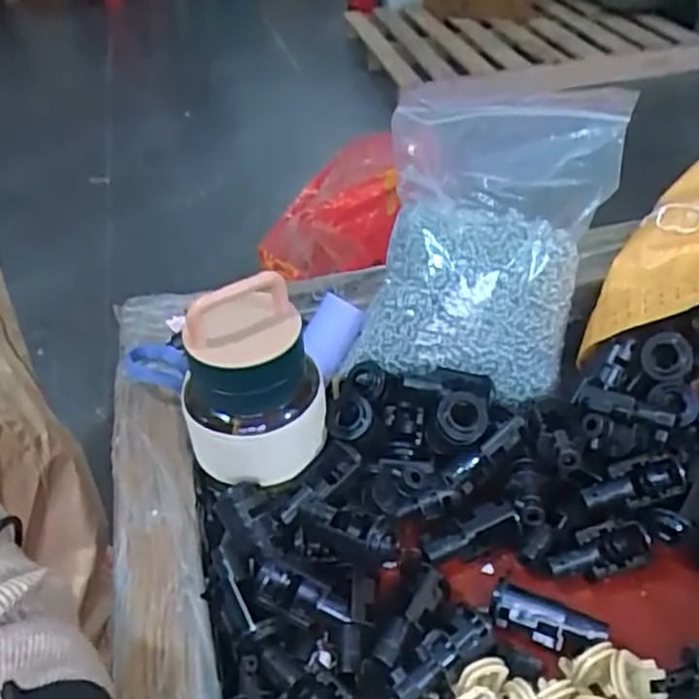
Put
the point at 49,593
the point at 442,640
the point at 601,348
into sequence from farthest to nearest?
the point at 601,348
the point at 442,640
the point at 49,593

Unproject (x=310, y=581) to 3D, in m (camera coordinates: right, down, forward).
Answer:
(-0.019, 0.113, 0.340)

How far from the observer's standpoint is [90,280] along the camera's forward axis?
5.850ft

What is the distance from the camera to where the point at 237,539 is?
358 mm

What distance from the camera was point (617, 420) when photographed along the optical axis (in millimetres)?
380

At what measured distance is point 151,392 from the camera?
1.490ft

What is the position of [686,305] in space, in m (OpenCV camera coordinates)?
(0.180, -0.024, 0.373)

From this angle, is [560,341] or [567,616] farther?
[560,341]

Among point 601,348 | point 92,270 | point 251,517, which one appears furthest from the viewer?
point 92,270

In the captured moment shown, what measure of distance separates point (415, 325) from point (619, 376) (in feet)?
0.418

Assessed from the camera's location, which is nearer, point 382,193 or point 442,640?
point 442,640

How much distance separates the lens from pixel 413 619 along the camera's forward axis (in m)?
0.324

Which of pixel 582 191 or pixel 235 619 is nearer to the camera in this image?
pixel 235 619

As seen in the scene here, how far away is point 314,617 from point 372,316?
182mm

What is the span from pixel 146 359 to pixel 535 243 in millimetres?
265

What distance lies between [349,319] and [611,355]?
16.2 cm

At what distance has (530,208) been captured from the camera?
429mm

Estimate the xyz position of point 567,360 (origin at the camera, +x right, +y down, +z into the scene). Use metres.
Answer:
(0.151, 0.008, 0.485)

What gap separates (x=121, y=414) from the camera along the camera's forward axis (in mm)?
445

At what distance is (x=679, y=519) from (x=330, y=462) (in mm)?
181

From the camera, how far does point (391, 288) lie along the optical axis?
43.1 cm

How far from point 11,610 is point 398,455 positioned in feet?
0.686

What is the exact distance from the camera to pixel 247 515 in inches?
14.08
